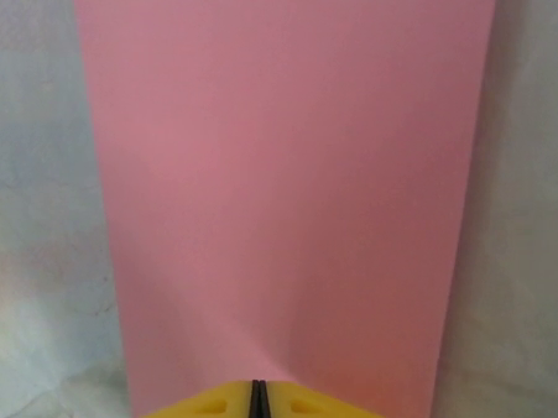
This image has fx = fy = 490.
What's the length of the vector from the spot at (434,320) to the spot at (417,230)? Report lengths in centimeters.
about 1.7 centimeters
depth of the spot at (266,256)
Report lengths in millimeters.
about 105 millimeters
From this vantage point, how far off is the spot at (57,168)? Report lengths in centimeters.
about 16.6 centimeters
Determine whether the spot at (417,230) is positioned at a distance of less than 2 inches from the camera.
nope
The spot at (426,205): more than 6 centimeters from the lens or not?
yep
